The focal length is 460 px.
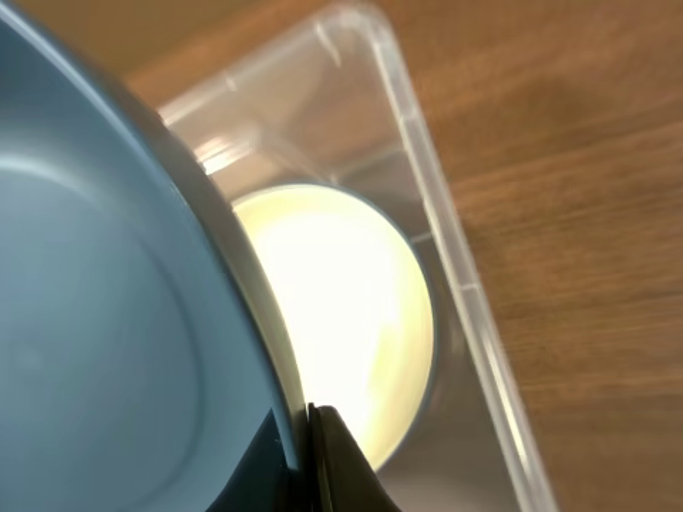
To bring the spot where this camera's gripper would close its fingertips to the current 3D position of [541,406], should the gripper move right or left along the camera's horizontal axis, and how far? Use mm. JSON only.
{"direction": "right", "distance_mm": 125}

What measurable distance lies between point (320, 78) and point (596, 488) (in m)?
0.346

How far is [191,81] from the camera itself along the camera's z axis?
451 millimetres

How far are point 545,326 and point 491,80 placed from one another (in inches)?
6.83

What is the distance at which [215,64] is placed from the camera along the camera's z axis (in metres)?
0.442

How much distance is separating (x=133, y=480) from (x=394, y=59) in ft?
1.106

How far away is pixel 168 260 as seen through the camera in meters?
0.108

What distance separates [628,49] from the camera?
30.1 centimetres

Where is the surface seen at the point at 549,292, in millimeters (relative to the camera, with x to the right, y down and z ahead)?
(128, 22, 293)

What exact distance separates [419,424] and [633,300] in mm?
149

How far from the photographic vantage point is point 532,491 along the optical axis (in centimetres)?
27.6

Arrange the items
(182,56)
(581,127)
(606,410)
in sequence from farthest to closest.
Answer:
(182,56)
(581,127)
(606,410)

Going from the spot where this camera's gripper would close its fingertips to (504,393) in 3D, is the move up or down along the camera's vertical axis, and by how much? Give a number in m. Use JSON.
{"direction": "down", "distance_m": 0.050}

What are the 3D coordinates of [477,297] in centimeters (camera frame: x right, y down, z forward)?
(8.8, 2.7, 30.9)

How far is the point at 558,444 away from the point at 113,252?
0.270 metres

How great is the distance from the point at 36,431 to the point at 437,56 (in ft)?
1.119

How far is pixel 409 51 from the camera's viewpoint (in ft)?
1.186

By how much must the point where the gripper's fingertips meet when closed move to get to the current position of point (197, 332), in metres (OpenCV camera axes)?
(-0.030, -0.015, 0.020)

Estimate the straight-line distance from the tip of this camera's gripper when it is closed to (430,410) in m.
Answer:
0.231

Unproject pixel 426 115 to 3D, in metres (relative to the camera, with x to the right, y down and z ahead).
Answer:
(0.062, -0.104, 0.346)

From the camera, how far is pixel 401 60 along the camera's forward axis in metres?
0.363

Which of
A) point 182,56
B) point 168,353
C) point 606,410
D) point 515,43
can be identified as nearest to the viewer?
point 168,353

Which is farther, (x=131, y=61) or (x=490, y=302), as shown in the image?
(x=131, y=61)

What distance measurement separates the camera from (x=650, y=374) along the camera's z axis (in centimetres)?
26.5

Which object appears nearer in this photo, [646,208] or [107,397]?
[107,397]

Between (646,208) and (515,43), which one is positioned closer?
(646,208)

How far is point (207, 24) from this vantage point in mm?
449
